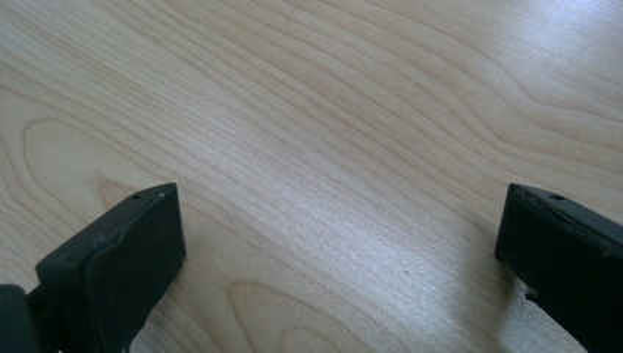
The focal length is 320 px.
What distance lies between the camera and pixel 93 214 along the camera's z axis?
0.102m

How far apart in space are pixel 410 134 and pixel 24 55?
16.2cm

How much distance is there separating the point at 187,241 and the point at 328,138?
0.190 ft

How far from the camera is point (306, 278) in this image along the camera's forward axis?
0.094m

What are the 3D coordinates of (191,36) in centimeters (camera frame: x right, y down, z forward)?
(-5.2, -6.1, 13.8)

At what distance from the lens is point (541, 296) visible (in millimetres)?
72

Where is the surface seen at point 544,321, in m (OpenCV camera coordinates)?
(0.065, 0.040, 0.088)

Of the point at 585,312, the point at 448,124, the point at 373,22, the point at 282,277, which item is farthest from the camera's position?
the point at 373,22

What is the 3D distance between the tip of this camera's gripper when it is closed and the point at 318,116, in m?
0.030

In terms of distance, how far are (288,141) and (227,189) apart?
2.7 cm

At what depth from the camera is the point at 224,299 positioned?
3.59 inches

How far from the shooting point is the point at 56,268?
51mm

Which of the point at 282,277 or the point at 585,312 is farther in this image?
the point at 282,277

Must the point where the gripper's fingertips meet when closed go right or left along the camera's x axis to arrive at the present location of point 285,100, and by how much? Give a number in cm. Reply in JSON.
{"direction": "left", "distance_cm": 1.8}

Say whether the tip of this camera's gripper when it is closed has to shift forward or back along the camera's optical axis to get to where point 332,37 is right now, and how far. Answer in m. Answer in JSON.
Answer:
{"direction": "forward", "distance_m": 0.025}

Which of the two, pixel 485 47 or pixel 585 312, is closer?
pixel 585 312

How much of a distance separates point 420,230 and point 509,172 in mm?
39

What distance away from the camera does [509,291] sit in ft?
0.301

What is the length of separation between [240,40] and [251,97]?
3.2cm

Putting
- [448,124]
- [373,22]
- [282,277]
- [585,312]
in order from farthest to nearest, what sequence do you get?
[373,22]
[448,124]
[282,277]
[585,312]

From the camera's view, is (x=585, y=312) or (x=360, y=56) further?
(x=360, y=56)

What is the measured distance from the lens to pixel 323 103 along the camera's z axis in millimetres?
121

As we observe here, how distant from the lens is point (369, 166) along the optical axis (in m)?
0.110

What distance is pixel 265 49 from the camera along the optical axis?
13.4 centimetres

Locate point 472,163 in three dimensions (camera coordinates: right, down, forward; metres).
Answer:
(0.056, -0.004, 0.110)

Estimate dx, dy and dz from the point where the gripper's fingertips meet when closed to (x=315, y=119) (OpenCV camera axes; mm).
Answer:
(-7, -27, 6)

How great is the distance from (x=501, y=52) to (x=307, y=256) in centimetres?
11.7
